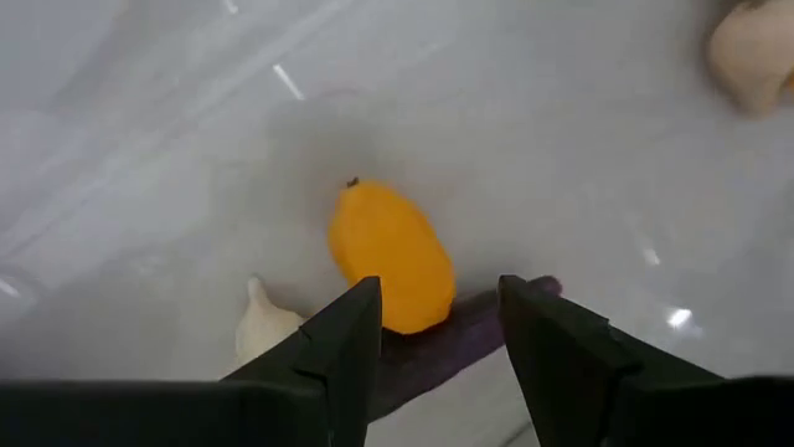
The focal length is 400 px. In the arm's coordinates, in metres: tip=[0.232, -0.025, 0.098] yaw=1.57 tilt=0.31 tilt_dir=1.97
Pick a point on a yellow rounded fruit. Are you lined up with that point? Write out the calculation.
Yellow rounded fruit: pixel (385, 243)
Where the gripper would land: (381, 239)
Offset right in the picture ≈ 0.002 m
Offset up in the picture ≈ -0.002 m
Picture right, in the arm's axes = (cos(yaw), sin(yaw)) = (cos(1.57), sin(1.57)) = (0.001, 1.000)
Picture up, in the arm's axes = (-sin(yaw), cos(yaw)) = (-1.000, 0.001)
Move = offset right · picture right + offset up · picture up = 0.002 · (0.001, 1.000) + (-0.002) · (-1.000, 0.001) = (0.002, 0.002) m
Goal = tip + move = (0.232, -0.025) + (0.002, 0.002) = (0.234, -0.023) m
Length of the move = √(0.002² + 0.002²) = 0.003 m
Lined up (within 0.02 m)? 0.003 < 0.02, so yes
